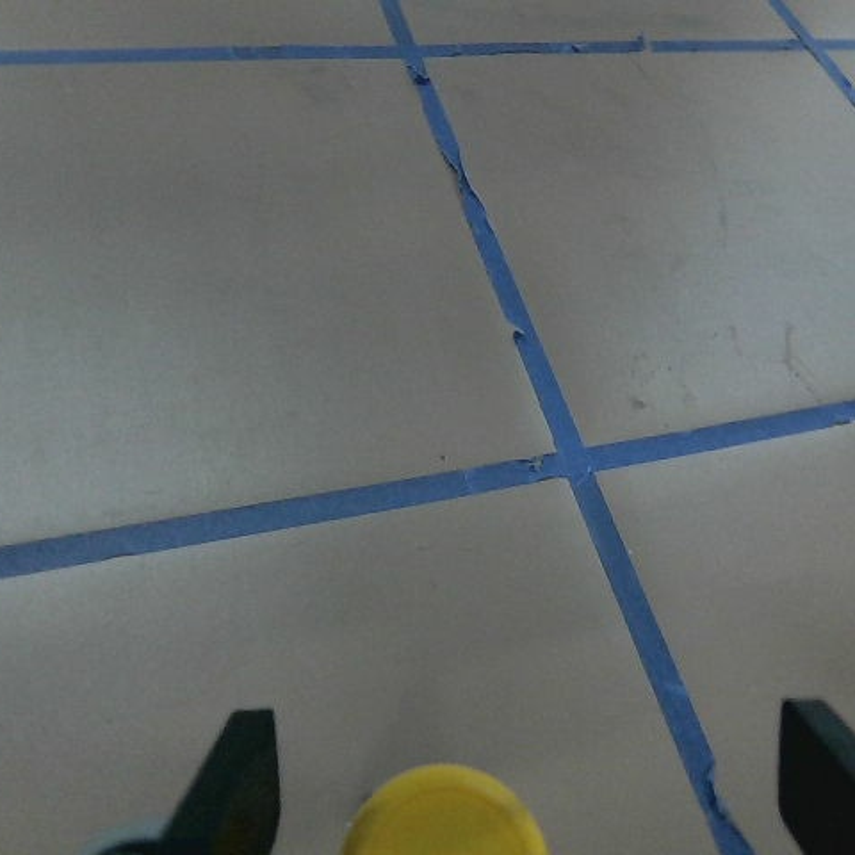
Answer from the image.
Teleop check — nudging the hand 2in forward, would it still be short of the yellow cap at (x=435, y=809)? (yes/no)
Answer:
no
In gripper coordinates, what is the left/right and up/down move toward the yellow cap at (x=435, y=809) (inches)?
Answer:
left 0.7in and down 1.5in
